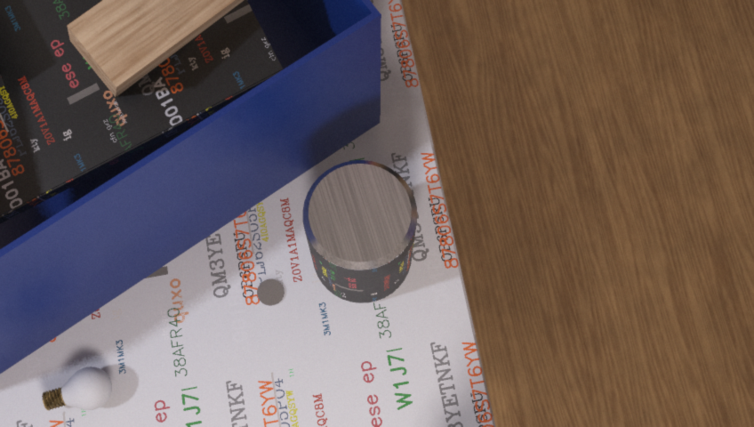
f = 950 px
Comparing how far the coin seen at (270, 292) and the can seen at (360, 229) are from the camera, the farther is the coin.
From the lens, pixel (247, 127) is about 60 cm away.
In this image, the depth of the bulb seen at (81, 390) is roughly 65 cm.
From where the picture was taken, pixel (646, 76) is about 159 cm away.
Depth comparison of pixel (132, 76) and pixel (287, 27): the farther is pixel (287, 27).
Along the camera's viewing axis, pixel (376, 285) is 64 cm out.
As far as I can tell, pixel (165, 181) is 59 cm from the camera.
